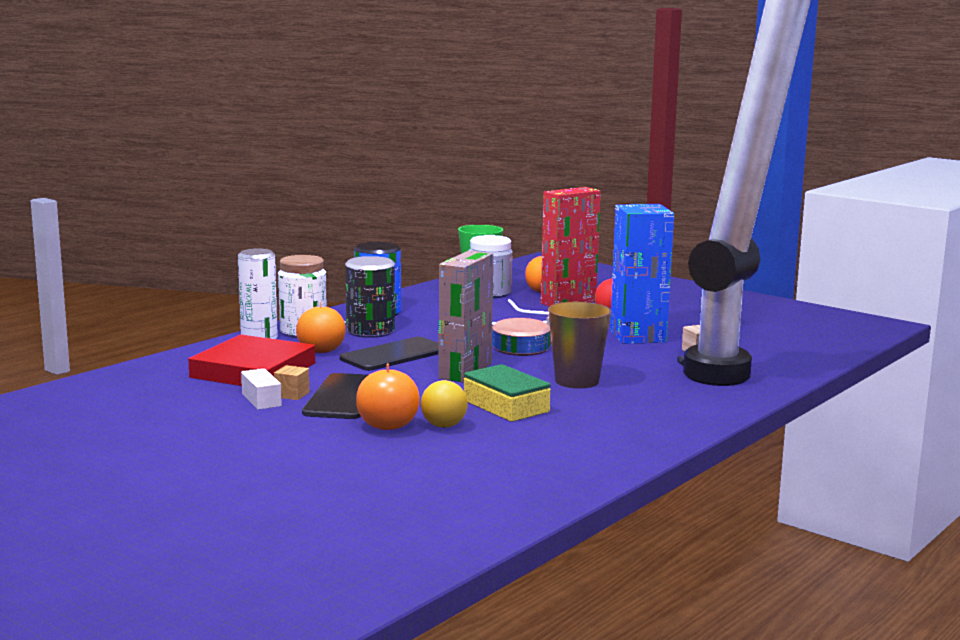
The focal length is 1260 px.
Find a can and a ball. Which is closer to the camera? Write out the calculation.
Can: at (370, 296), depth ≈ 186.1 cm
Ball: at (444, 404), depth ≈ 148.8 cm
Compare the depths: 148.8 < 186.1
Closer to the camera: ball
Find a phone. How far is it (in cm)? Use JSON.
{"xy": [391, 353], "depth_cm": 177.9}
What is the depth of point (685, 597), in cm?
290.7
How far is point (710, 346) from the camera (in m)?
1.693
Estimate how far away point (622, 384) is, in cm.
168.7
